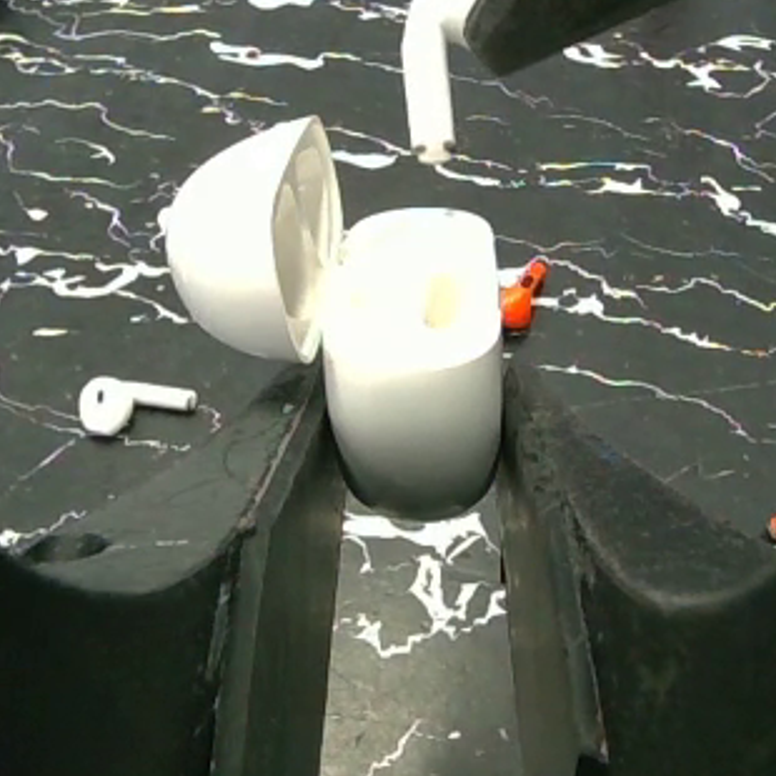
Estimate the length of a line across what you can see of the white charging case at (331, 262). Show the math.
Actual size ~ 4.9 cm
Endpoints: (229, 151), (497, 441)
Apparent size = sqrt((497 - 229)**2 + (441 - 151)**2) = 395 px
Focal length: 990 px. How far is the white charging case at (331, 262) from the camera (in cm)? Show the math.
Depth = focal length * actual size / apparent size = 990 * 4.9 / 395 = 12.3 cm
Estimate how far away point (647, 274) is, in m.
0.34
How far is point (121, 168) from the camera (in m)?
0.37
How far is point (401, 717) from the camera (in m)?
0.23
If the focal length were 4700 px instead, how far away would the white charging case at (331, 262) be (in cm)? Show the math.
Depth = focal length * actual size / apparent size = 4700 * 4.9 / 395 = 58.3 cm
